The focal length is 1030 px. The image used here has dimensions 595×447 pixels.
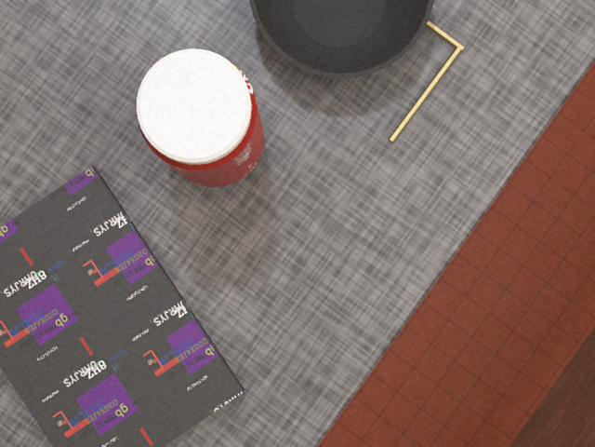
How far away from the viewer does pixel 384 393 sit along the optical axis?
4.385 ft

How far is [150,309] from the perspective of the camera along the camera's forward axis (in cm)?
65.0

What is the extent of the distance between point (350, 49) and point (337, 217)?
0.108 metres

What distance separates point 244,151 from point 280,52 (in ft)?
0.327

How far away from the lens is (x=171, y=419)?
2.123 feet

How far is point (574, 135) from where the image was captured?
53.14 inches

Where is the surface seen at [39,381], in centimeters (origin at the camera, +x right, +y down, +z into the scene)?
(-16.2, 9.9, 64.8)

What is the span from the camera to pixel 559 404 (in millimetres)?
1263

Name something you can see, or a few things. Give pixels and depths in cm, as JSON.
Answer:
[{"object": "jar", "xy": [201, 117], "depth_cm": 52.1}]

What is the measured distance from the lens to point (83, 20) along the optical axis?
0.668 metres

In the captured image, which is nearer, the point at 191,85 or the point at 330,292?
the point at 191,85

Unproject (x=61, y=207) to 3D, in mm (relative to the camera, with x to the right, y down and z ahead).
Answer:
(-149, -10, 652)

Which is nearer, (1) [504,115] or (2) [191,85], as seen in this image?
(2) [191,85]

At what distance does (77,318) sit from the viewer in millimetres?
649

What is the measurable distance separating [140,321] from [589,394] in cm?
70.5

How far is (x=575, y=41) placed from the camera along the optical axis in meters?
0.668
